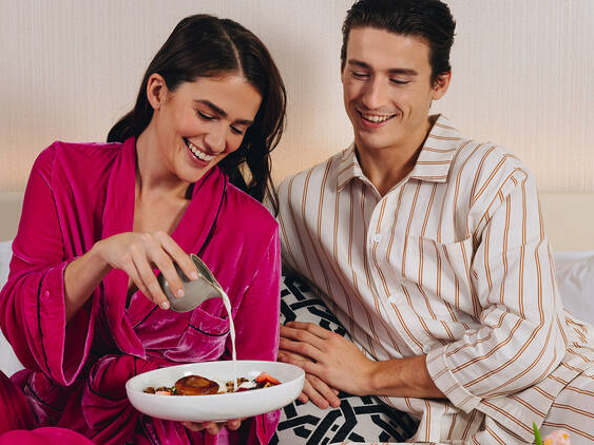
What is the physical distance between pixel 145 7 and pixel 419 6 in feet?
3.05

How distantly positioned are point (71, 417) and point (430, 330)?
791 millimetres

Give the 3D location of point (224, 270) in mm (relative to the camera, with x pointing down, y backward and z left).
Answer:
(102, -1542, 155)

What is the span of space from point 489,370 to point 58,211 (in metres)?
0.94

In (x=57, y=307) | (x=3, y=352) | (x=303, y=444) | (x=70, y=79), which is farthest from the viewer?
(x=70, y=79)

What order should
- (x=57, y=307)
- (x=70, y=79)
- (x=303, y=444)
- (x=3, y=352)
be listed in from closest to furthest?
(x=57, y=307) → (x=303, y=444) → (x=3, y=352) → (x=70, y=79)

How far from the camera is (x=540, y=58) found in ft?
7.43

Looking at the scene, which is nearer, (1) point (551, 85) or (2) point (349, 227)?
(2) point (349, 227)

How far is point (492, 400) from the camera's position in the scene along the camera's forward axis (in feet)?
5.08

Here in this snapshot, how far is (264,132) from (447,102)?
0.84 m

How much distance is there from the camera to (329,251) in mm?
1717

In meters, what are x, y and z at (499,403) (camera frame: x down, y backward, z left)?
(0.38, -1.54, -0.43)

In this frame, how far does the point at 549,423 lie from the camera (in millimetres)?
1453

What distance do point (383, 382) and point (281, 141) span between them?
0.90 meters

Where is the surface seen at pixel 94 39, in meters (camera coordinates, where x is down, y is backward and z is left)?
(-0.55, -2.16, 0.61)

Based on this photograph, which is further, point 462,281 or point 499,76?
point 499,76

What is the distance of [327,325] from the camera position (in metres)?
1.71

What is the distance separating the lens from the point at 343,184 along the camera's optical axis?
5.71 ft

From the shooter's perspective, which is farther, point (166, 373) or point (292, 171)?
point (292, 171)

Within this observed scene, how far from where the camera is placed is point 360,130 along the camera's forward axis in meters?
1.67

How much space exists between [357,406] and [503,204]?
0.55m

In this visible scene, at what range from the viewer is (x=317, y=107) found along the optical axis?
2.23 m

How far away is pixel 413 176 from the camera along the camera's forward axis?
1.63 meters
